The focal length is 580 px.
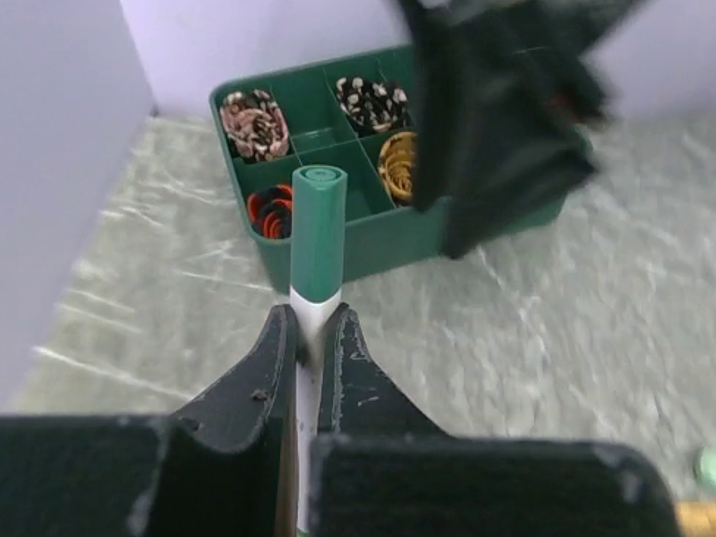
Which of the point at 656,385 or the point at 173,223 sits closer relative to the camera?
the point at 656,385

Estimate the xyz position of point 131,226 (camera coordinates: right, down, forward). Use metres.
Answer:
(-0.227, -0.042, 0.567)

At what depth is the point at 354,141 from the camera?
0.533 meters

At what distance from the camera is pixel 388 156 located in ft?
1.692

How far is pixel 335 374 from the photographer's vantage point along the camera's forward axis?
3.87 inches

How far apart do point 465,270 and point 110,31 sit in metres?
0.447

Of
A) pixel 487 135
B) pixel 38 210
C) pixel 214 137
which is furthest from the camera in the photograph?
pixel 214 137

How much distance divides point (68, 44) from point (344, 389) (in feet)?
1.831

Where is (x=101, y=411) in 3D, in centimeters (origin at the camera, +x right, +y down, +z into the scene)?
(-19.9, 11.1, 44.2)

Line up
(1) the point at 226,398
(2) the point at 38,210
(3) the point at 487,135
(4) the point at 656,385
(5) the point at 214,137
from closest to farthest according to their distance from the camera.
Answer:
(1) the point at 226,398
(3) the point at 487,135
(4) the point at 656,385
(2) the point at 38,210
(5) the point at 214,137

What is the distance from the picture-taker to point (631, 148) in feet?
2.034

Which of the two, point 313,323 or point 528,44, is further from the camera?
point 528,44

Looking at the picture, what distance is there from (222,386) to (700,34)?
2.341ft

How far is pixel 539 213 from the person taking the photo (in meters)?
0.534

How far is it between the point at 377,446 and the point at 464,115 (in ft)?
0.723

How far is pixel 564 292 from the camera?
502 millimetres

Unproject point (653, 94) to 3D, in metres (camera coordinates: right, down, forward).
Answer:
(0.350, -0.206, 0.678)

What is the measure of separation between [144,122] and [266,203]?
0.902ft

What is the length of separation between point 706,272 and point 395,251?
277mm

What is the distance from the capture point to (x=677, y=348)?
1.522ft

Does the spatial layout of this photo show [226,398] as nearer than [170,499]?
No

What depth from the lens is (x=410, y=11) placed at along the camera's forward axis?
0.868 ft

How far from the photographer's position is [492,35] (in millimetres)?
209
